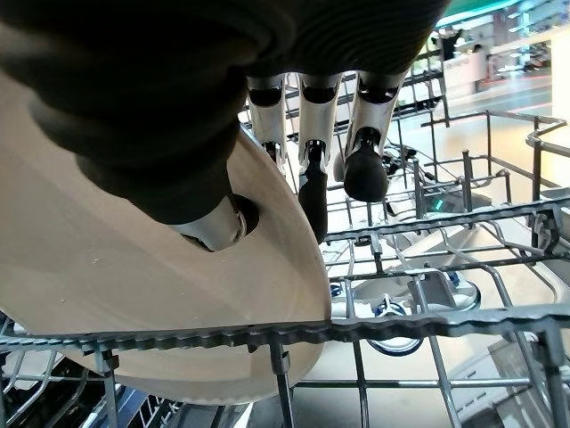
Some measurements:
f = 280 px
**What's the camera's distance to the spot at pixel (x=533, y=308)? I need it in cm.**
8.2 cm.

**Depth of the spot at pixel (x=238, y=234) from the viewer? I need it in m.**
0.113 m.

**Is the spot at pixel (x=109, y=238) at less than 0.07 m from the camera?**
No.

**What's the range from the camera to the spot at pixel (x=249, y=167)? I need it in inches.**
4.5 in.

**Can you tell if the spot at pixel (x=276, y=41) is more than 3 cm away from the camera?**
Yes.

